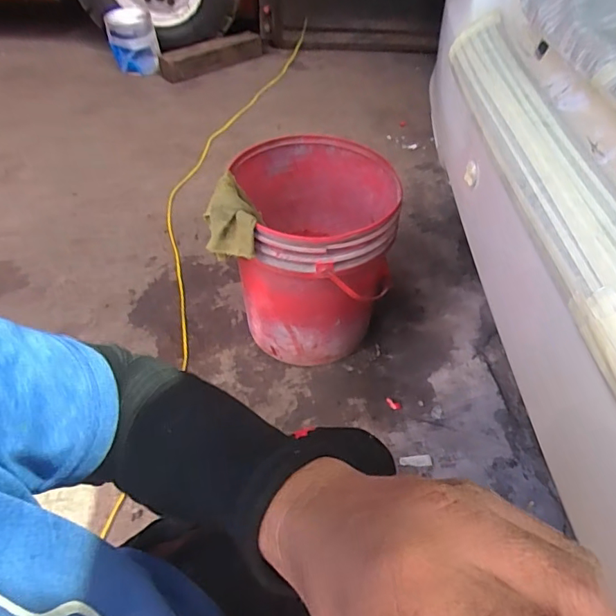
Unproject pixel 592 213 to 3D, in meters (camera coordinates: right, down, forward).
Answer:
(0.199, -0.066, 0.322)

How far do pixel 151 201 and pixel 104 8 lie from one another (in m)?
1.191

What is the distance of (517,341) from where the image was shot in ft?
2.319

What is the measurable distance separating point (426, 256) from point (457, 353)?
12.57 inches

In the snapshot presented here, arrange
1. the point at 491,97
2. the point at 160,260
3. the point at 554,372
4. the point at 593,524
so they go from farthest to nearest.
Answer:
the point at 160,260, the point at 554,372, the point at 593,524, the point at 491,97

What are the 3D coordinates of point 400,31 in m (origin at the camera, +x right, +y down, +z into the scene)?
(0.491, -1.466, 2.466)

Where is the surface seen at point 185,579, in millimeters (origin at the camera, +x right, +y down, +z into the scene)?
(-114, 256, 474)

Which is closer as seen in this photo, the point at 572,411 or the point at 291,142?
the point at 572,411

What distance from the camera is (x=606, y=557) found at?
1.848 ft

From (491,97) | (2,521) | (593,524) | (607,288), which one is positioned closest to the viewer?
(2,521)

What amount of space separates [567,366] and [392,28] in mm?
2477

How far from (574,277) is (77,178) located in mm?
1556

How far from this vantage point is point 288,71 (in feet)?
6.581

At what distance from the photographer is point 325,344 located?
96.5cm

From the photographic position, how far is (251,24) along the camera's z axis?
2.148m

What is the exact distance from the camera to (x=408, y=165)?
1.598 meters

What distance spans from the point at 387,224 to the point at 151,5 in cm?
195.4

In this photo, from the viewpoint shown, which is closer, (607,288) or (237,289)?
(607,288)

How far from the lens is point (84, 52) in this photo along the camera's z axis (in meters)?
2.041

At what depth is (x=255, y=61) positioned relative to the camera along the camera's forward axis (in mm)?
2114

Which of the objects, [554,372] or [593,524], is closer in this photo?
[593,524]

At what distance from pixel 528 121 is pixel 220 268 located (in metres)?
0.912

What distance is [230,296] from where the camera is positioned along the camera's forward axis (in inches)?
45.68
